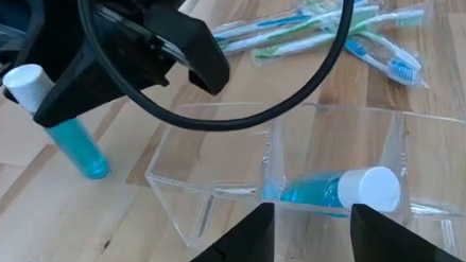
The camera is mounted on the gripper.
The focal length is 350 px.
Q: Would the claim 'the taller blue bottle at (27, 81) sits to the left of the white cap at (368, 187) from the camera's view' be accurate?
[A] no [B] yes
A: B
Q: If a flashlight at the taller blue bottle at (27, 81) were aimed straight at the white cap at (368, 187), which way across the photo would its beam point, left or right?
[A] left [B] right
A: B
Q: Counting pixel rows from the top of the image, which of the white cap at (368, 187) or the taller blue bottle at (27, 81) has the higher row index?
[A] the white cap [B] the taller blue bottle
A: A
